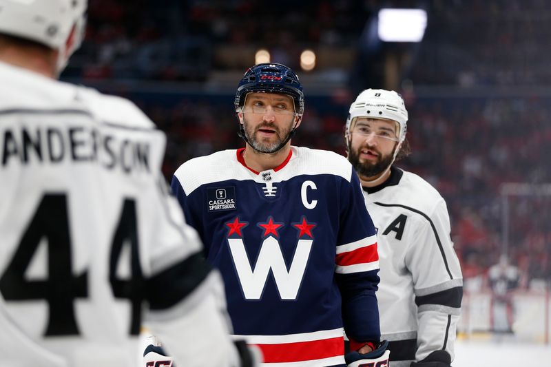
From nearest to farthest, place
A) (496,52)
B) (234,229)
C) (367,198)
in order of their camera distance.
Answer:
(234,229), (367,198), (496,52)

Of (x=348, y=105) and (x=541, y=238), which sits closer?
(x=541, y=238)

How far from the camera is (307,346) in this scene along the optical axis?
4.26 m

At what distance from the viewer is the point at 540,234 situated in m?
16.0

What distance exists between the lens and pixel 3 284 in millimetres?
1966

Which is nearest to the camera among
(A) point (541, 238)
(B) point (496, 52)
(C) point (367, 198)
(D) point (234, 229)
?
(D) point (234, 229)

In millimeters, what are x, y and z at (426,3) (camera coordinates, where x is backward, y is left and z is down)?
(-21156, -2067, -2467)

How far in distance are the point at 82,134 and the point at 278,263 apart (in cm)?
230

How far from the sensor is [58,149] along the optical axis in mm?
2010

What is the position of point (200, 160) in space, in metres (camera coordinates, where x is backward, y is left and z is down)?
(-4.62, 0.22, -0.07)

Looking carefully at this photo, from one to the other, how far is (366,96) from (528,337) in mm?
6386

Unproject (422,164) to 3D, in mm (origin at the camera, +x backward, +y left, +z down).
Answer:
(-24547, -2332, -306)

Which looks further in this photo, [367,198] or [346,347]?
[367,198]

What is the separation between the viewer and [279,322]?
4.27 meters

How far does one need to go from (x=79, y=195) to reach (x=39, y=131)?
0.10 m

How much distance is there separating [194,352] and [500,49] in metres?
21.6

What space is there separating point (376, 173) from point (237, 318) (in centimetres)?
157

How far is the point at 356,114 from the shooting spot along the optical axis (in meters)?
5.93

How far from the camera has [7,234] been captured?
1.96 meters

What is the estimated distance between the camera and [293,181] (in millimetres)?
4504

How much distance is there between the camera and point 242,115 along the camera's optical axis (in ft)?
15.8

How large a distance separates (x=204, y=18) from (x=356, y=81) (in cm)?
388

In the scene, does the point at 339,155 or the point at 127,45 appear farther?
the point at 127,45
